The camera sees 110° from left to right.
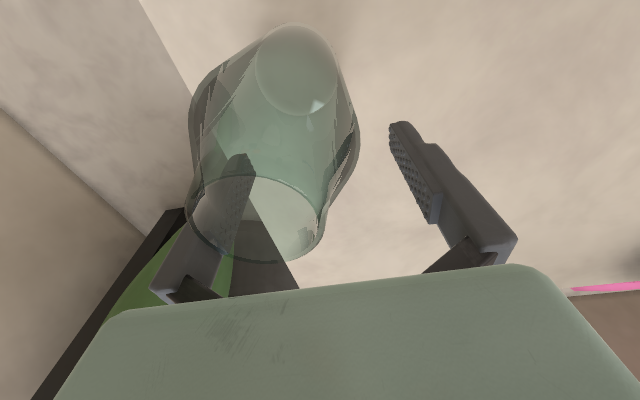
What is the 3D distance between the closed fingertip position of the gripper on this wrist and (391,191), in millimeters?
155

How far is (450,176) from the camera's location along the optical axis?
3.14 inches

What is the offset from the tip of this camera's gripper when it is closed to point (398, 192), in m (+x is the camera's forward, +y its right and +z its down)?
(0.130, 0.092, 0.020)

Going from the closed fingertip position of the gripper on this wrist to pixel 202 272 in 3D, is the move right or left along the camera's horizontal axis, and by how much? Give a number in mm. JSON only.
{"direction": "left", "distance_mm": 42}

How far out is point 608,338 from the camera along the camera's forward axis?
5.030 ft

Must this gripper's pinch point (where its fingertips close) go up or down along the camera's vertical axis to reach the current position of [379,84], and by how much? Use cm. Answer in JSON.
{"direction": "up", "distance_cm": 6.6}

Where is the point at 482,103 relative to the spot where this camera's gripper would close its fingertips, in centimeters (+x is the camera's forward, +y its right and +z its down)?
(6.5, 14.1, -5.5)

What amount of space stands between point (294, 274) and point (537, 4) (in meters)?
0.389

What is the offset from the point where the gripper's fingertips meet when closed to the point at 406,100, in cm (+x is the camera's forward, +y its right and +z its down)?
(6.2, 7.5, -5.6)

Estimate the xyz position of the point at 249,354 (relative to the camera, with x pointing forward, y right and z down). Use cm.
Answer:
(3.6, -1.1, 2.5)

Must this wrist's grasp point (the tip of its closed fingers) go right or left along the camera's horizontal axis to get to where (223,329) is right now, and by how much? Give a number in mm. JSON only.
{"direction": "left", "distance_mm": 16}

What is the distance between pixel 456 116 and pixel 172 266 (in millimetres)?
235

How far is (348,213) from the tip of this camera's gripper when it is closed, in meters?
0.163

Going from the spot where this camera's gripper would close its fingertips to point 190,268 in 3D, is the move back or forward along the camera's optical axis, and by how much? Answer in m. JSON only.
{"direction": "back", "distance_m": 0.054}

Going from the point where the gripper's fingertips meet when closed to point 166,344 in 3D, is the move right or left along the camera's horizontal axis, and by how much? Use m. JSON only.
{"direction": "left", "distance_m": 0.026}

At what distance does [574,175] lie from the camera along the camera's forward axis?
0.815 ft

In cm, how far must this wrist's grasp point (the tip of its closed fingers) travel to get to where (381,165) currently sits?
12.4

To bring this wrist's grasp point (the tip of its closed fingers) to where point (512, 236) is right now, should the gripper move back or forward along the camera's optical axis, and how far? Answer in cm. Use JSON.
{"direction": "back", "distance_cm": 7.3}

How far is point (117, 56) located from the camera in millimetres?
681

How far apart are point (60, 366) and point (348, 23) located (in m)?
1.054
